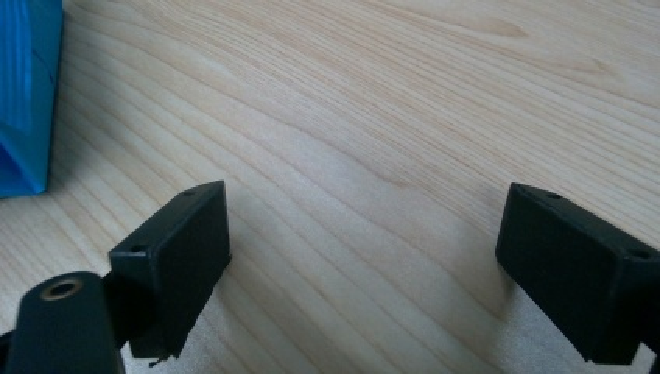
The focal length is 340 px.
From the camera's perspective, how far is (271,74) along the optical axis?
5.29 inches

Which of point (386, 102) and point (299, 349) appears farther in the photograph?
point (386, 102)

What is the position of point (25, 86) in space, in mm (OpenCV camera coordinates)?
(-91, -30, 101)

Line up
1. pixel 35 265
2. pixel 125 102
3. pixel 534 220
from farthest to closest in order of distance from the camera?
pixel 125 102 > pixel 35 265 > pixel 534 220

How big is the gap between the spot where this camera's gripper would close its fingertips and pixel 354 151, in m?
0.019

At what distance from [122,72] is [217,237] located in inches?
3.89

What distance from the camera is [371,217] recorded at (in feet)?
0.345

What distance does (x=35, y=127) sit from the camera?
0.345 ft

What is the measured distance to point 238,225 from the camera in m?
0.104

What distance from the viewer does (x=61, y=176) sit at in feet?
0.370

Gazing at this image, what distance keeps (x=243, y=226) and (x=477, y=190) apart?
75mm

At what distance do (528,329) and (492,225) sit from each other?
30mm

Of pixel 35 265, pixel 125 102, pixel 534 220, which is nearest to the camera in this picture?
pixel 534 220

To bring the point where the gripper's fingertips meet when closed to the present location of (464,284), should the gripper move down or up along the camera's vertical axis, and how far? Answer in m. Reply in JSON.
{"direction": "down", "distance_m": 0.021}

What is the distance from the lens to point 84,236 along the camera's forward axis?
4.05 inches

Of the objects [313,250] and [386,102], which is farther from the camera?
[386,102]

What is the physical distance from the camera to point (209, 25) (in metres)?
0.148

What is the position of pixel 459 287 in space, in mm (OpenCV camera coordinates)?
(37, 28, 95)

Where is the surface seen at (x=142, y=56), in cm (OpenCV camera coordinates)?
(-7.7, -5.4, 13.9)

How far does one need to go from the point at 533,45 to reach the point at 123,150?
166 millimetres

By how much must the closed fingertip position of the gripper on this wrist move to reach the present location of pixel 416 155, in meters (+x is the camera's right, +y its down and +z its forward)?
(0.021, -0.017, 0.003)

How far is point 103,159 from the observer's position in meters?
0.116

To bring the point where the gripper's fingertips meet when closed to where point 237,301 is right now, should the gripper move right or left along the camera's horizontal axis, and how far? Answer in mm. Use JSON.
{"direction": "left", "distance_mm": 34}

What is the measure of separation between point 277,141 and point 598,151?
111 mm

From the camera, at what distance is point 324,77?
133mm

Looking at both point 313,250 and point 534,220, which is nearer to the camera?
point 534,220

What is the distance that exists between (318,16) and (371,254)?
0.110m
